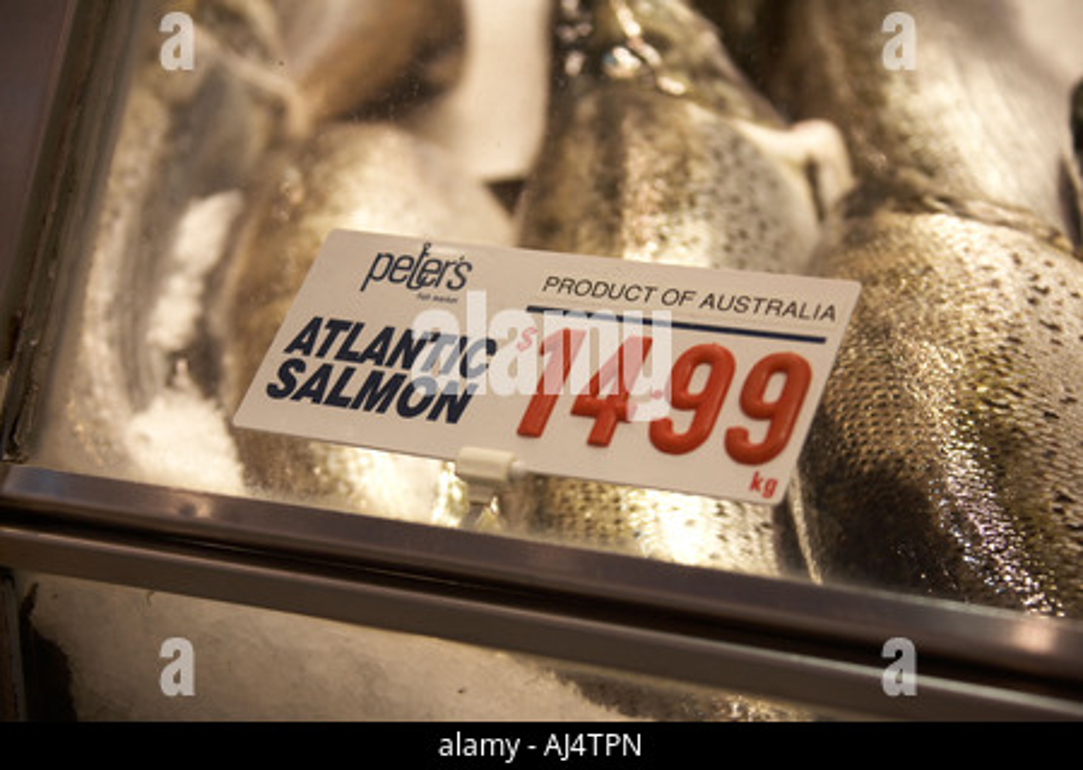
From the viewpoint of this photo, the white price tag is 0.465 m away.
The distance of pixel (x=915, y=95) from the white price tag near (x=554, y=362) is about 0.221 m.
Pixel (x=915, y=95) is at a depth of 0.622 m.
